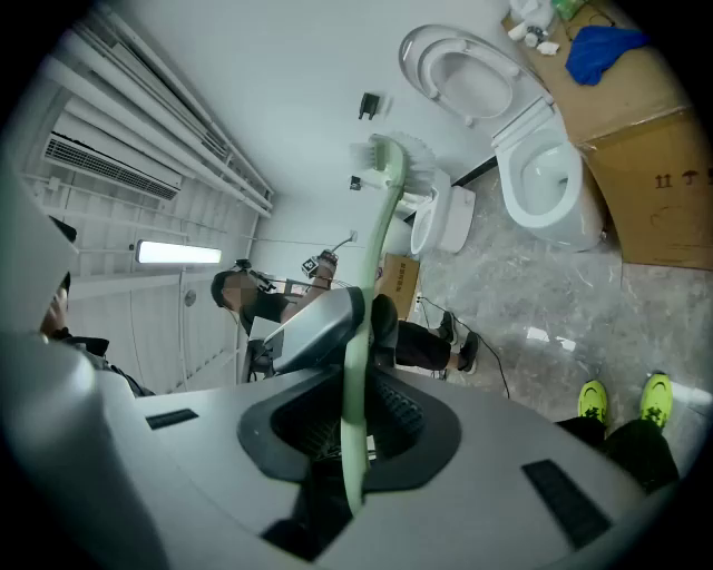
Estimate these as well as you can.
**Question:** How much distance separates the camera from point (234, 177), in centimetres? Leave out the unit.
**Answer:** 189

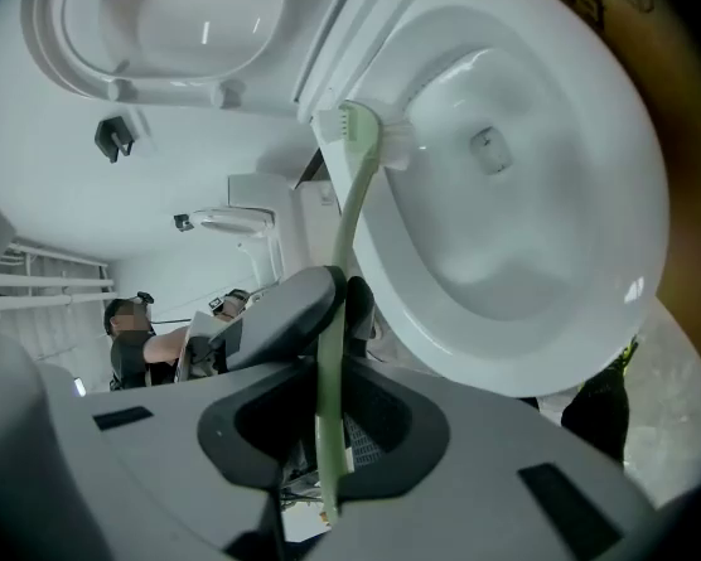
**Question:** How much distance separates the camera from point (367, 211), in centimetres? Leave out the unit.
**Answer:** 28

